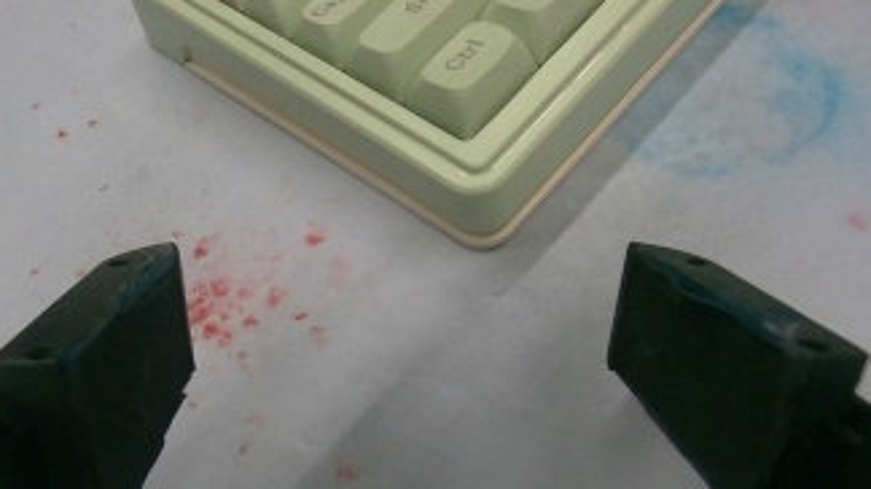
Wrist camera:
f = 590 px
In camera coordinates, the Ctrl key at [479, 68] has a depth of 0.114 metres.
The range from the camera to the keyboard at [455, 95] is 0.113 metres.
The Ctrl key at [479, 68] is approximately 0.022 metres in width.
